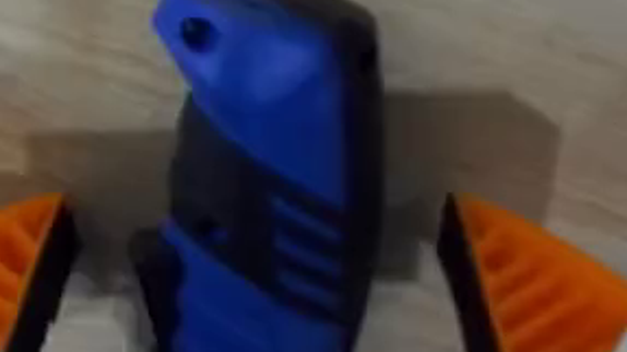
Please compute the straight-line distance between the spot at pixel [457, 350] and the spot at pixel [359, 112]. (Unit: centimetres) 8.8 cm
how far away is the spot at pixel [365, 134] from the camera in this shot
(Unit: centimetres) 17.8 cm
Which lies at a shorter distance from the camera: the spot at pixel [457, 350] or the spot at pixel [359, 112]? The spot at pixel [359, 112]
